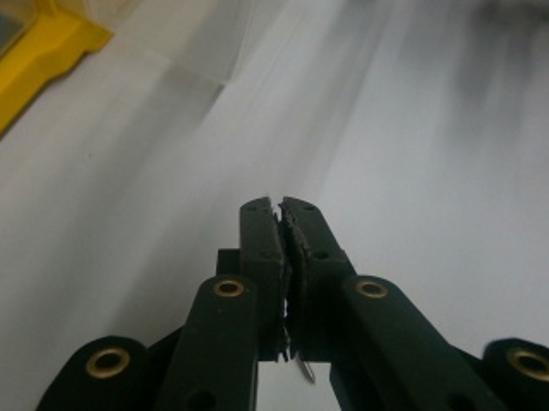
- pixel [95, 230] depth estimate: 5.9 inches
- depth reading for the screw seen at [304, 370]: 5.7 inches
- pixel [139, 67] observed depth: 7.5 inches
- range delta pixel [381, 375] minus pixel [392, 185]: -5.4 inches
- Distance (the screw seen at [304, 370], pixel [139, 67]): 6.5 inches
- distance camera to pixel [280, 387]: 5.6 inches
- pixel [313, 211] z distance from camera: 4.0 inches
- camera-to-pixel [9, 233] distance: 5.6 inches
